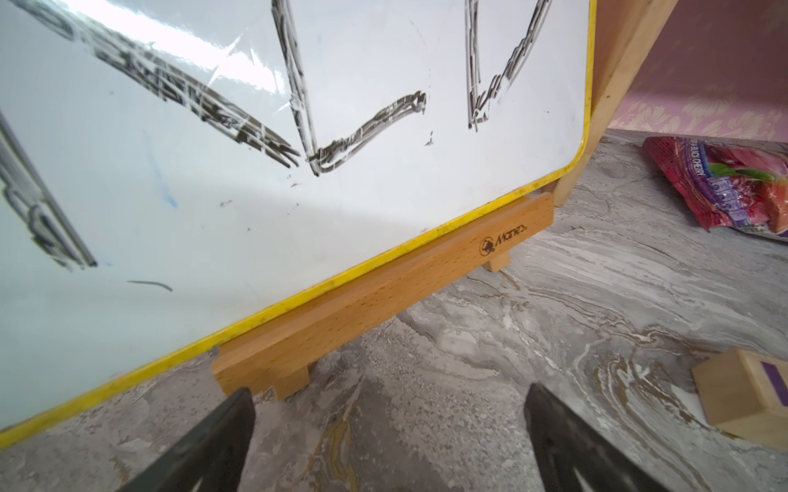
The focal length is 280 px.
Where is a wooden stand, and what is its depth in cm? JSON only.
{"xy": [384, 290], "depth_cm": 12.5}
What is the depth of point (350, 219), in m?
0.132
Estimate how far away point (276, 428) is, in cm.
14.2
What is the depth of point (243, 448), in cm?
8.8
